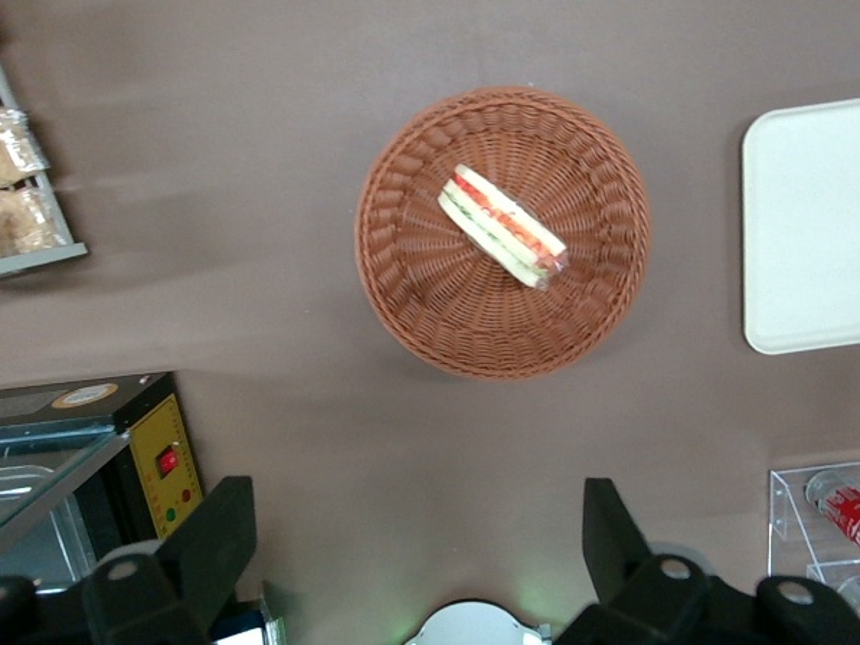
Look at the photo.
Is the sandwich on the left or right of the gripper as seen in the photo?
=> right
Measured only along the gripper's pointing direction, how far away from the fingertips is the sandwich, in cm?
=> 36
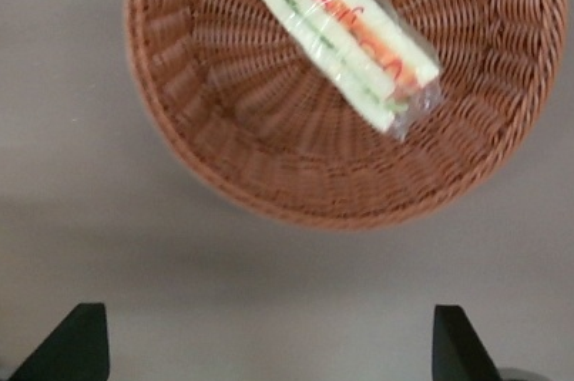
Is the wrapped sandwich on the left or right of the gripper as seen in the photo?
=> right
Measured only along the gripper's pointing direction, how far away from the fingertips is the wrapped sandwich, in cm?
=> 18
